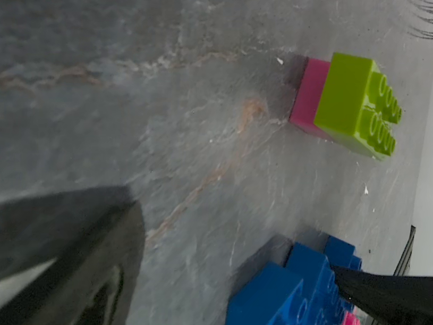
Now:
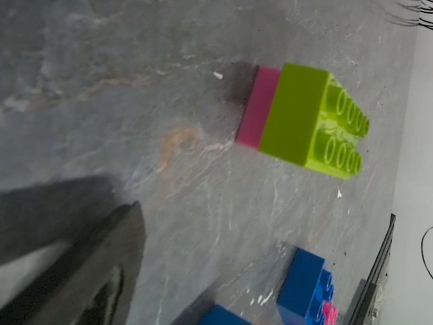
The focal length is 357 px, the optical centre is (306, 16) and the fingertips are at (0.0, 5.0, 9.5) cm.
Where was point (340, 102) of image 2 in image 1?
[381, 86]
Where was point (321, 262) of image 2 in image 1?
[352, 249]
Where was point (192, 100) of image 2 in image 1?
[262, 79]
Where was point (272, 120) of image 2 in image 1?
[324, 100]
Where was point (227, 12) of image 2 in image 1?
[288, 9]
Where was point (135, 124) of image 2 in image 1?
[226, 91]
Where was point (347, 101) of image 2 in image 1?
[386, 87]
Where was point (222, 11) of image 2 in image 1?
[285, 8]
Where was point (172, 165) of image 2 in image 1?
[247, 130]
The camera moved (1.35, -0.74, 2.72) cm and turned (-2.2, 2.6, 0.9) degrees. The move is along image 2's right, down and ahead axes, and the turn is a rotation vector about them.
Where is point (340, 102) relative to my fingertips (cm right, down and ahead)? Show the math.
Same point in image 1: (381, 86)
Lens distortion: small
Corrected for the turn = (381, 86) rotated by (2.2, -2.6, -0.9) degrees = (365, 70)
Shift in y = 70 - 102 = -32 px
Pixels from centre = 70 - 16 = 54 px
Depth = (focal length * move down - pixels from centre * move ahead) / shift = (357 * (-0.74) - 54 * 2.72) / (-32) = (-264.18 - 146.88) / (-32) = -411.06 / (-32) = 12.8 cm
Right of the camera ~ 1.2 cm
Down from the camera ~ 2.9 cm
Offset = (right, down, depth) - fingertips = (1.2, 2.9, 12.8) - (0.0, 5.0, 9.5) = (1.2, -2.1, 3.3) cm
Would the fingertips close on that exact spot? no
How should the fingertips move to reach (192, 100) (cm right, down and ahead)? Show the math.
Same point in image 1: (262, 79)
Lens distortion: small
Corrected for the turn = (262, 79) rotated by (2.2, -2.6, -0.9) degrees = (247, 66)
Shift in x = 247 - 192 = 55 px
Pixels from centre = 247 - 306 = -59 px
Depth = (focal length * move right - pixels from centre * move ahead) / shift = (357 * 1.35 - (-59) * 2.72) / 55 = (481.95 - (-160.48)) / 55 = 642.43 / 55 = 11.7 cm
Right of the camera ~ -3.7 cm
Down from the camera ~ 2.6 cm
Offset = (right, down, depth) - fingertips = (-3.7, 2.6, 11.7) - (0.0, 5.0, 9.5) = (-3.7, -2.4, 2.2) cm
Would the fingertips close on that exact spot? no
